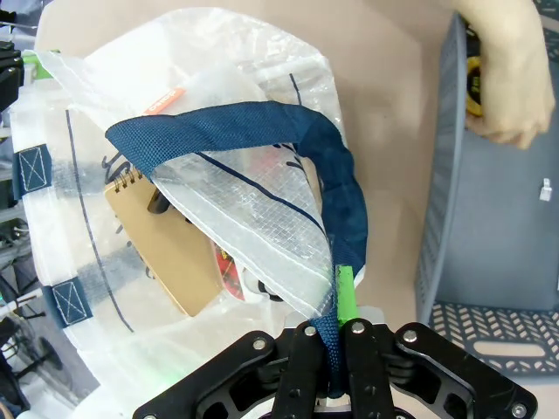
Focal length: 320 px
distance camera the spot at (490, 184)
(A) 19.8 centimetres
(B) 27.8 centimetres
(B)
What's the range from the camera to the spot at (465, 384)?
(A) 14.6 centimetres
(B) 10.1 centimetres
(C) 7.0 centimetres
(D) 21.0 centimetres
(C)
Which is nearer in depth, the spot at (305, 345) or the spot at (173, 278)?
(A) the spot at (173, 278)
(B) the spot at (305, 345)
(B)
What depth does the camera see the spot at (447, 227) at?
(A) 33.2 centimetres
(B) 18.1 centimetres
(B)
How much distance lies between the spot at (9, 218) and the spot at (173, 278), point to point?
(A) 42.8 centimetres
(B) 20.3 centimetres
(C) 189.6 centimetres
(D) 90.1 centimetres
(C)
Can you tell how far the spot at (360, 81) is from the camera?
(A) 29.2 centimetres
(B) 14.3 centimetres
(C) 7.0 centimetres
(A)
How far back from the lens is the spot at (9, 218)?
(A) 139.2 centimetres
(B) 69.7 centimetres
(A)
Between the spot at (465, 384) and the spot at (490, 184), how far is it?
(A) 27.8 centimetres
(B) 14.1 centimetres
(A)
